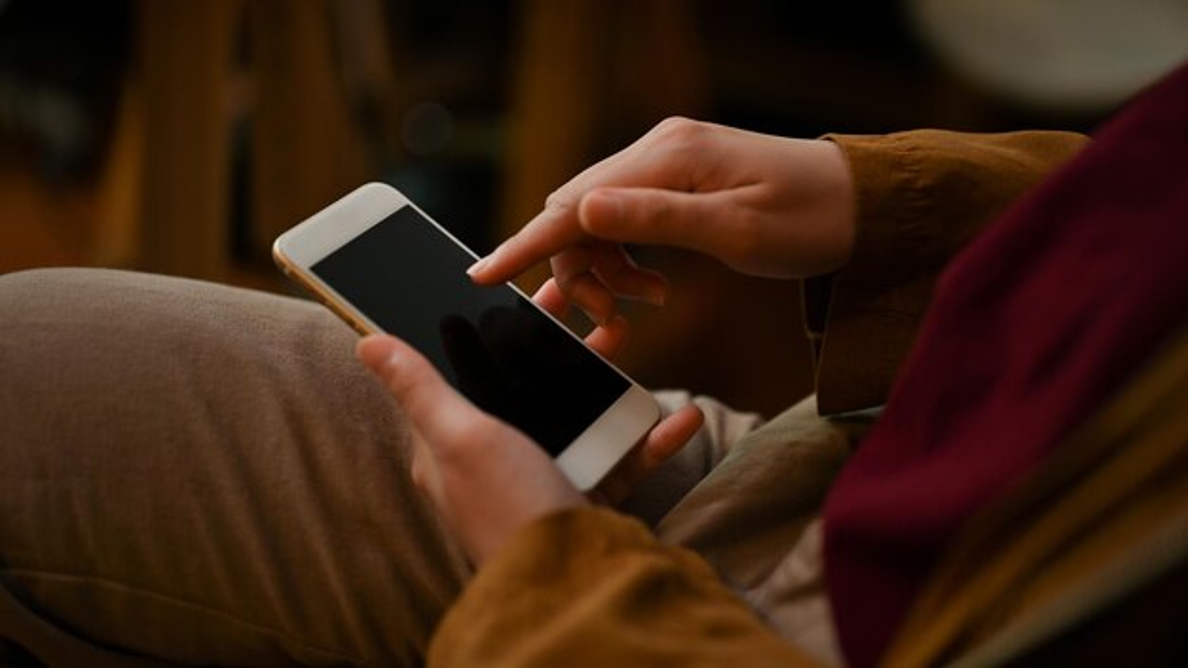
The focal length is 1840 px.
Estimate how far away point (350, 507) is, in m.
0.579
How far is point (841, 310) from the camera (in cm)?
60.6
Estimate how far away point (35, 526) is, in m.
0.561
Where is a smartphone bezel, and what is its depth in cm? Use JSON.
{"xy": [378, 209], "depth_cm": 62.8}
